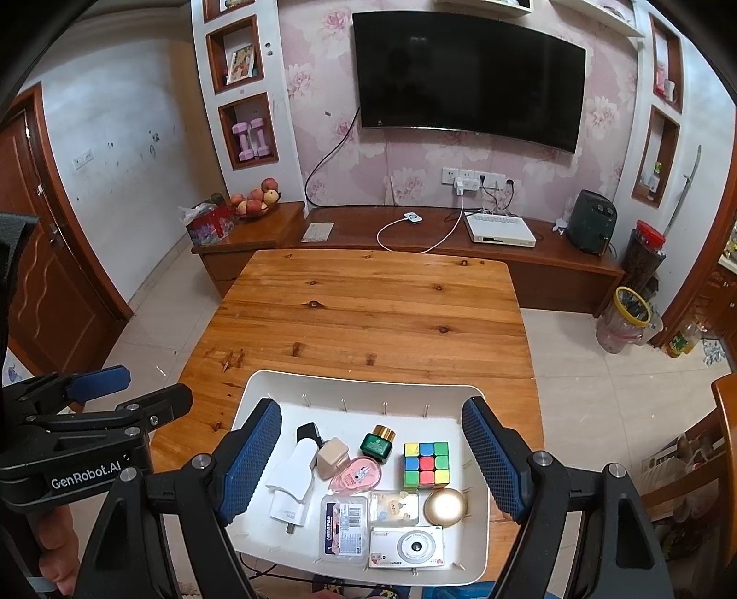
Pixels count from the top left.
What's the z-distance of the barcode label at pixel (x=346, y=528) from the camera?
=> 26.7 cm.
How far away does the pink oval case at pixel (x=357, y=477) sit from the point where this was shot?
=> 32.3 cm.
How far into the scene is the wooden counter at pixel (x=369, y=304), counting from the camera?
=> 54.5 cm.
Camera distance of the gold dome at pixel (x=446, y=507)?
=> 28.9 cm.
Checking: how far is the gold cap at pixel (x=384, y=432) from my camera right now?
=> 34.8 cm.
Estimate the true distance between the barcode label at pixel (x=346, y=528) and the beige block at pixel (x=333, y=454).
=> 9.3 cm.
